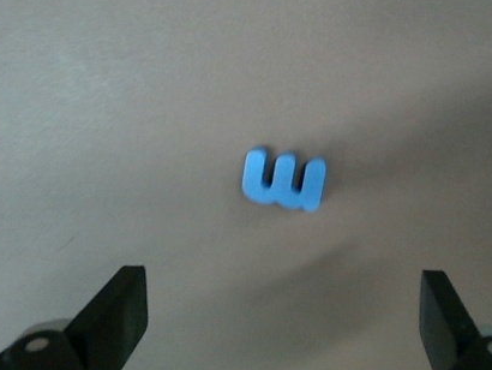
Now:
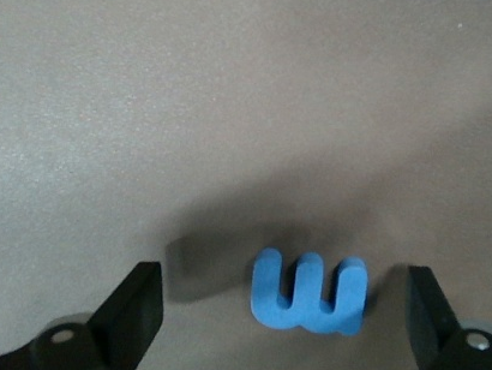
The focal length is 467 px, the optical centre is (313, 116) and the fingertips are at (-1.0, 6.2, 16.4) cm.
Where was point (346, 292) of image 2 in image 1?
[310, 180]
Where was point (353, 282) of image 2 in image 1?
[315, 174]
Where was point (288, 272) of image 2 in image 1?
[270, 163]
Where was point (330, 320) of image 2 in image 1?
[297, 199]
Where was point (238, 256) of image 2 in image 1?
[235, 151]
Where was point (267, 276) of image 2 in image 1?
[255, 165]
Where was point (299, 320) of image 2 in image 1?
[275, 197]
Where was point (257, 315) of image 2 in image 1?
[246, 190]
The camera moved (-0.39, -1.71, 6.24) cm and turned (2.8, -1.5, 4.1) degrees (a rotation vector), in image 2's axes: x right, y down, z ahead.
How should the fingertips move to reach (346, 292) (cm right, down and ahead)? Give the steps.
Match in image 1: (310, 180)
Lens distortion: small
With the camera's turn undone = (310, 180) rotated by (-2.8, 1.5, -4.1) degrees = (328, 203)
Disparity in y = 203 − 292 = -89 px
Pixels from centre = 203 − 116 = 87 px
Depth = (focal length × move down − pixels from centre × move ahead) / disparity = (467 × (-1.71) − 87 × 6.24) / (-89) = (-798.57 − 542.88) / (-89) = -1341.45 / (-89) = 15.1 cm
Right of the camera = (x − centre x) × depth / focal length = (346 − 313) × 15.1 / 467 = 1.1 cm
Down from the camera = (y − centre y) × depth / focal length = (292 − 116) × 15.1 / 467 = 5.7 cm
Offset = (right, down, depth) − fingertips = (1.1, 5.7, 15.1) − (-1.0, 6.2, 16.4) = (2.1, -0.5, -1.3) cm
Between the fingers? maybe
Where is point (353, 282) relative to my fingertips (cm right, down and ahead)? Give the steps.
Match in image 1: (315, 174)
Lens distortion: small
With the camera's turn undone = (315, 174) rotated by (-2.8, 1.5, -4.1) degrees = (332, 197)
Disparity in y = 197 − 282 = -85 px
Pixels from centre = 197 − 116 = 81 px
Depth = (focal length × move down − pixels from centre × move ahead) / disparity = (467 × (-1.71) − 81 × 6.24) / (-85) = (-798.57 − 505.44) / (-85) = -1304.01 / (-85) = 15.3 cm
Right of the camera = (x − centre x) × depth / focal length = (353 − 313) × 15.3 / 467 = 1.3 cm
Down from the camera = (y − centre y) × depth / focal length = (282 − 116) × 15.3 / 467 = 5.4 cm
Offset = (right, down, depth) − fingertips = (1.3, 5.4, 15.3) − (-1.0, 6.2, 16.4) = (2.3, -0.8, -1.1) cm
Between the fingers? maybe
